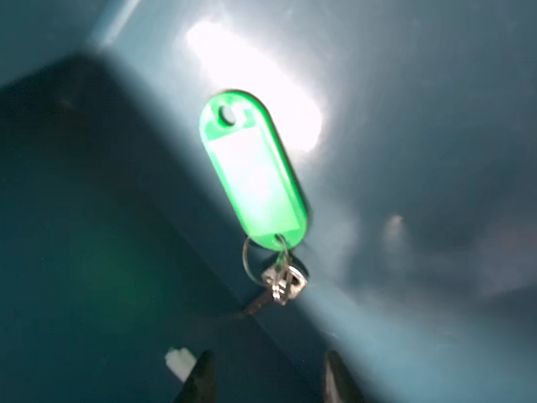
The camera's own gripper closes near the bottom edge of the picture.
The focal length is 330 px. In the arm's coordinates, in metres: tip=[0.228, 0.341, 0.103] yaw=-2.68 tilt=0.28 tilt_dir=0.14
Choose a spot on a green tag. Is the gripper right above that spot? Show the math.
Green tag: pixel (255, 172)
Going straight down, the gripper lands at: (293, 277)
Offset right in the picture ≈ -0.014 m
Offset up in the picture ≈ 0.044 m
Picture right, in the arm's axes = (cos(yaw), sin(yaw)) = (cos(-2.68), sin(-2.68)) = (-0.895, -0.445)
Picture up, in the arm's axes = (-sin(yaw), cos(yaw)) = (0.445, -0.895)
Move = offset right × picture right + offset up × picture up = -0.014 × (-0.895, -0.445) + 0.044 × (0.445, -0.895) = (0.032, -0.033) m
Target = tip + move = (0.228, 0.341) + (0.032, -0.033) = (0.260, 0.308) m
Length of the move = √(0.032² + (-0.033)²) = 0.046 m
Lined up (within 0.02 m)? 0.046 ≥ 0.02, so no
